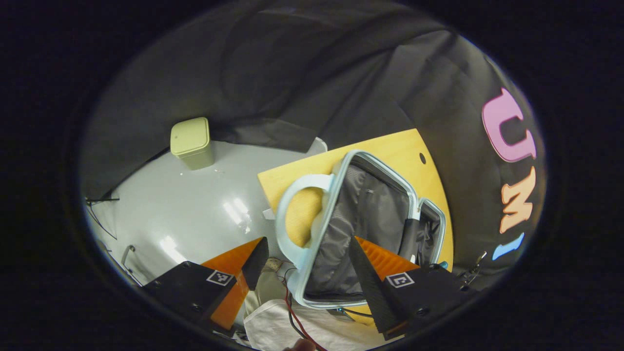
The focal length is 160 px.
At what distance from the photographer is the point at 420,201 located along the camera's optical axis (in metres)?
0.296

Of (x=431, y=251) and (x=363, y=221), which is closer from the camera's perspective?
(x=363, y=221)

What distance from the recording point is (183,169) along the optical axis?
624mm

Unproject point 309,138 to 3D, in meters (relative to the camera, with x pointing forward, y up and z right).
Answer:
(1.002, 0.298, -0.014)

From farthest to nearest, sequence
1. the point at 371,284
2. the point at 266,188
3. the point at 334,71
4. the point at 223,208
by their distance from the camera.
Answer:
1. the point at 223,208
2. the point at 334,71
3. the point at 266,188
4. the point at 371,284

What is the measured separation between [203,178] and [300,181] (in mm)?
730

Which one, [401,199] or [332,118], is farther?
[332,118]

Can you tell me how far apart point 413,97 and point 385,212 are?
66.1cm

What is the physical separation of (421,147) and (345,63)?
538mm

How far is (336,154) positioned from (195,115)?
1.980 feet

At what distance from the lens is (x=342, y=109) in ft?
2.689

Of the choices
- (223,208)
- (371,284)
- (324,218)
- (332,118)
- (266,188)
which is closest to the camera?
(371,284)

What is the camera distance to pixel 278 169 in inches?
9.44

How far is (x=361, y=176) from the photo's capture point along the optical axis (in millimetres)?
270

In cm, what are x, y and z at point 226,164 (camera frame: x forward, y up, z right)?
(75.6, 8.5, -46.2)

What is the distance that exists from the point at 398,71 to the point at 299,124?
0.651 meters

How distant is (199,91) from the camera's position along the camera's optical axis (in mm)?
335

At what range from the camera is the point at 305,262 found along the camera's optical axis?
158 mm

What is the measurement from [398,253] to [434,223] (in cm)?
23.9

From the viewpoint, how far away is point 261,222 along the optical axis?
2.509ft

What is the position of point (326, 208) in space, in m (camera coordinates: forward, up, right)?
(0.193, -0.044, 0.018)

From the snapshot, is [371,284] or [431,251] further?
[431,251]

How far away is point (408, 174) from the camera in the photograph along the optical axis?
0.426 metres
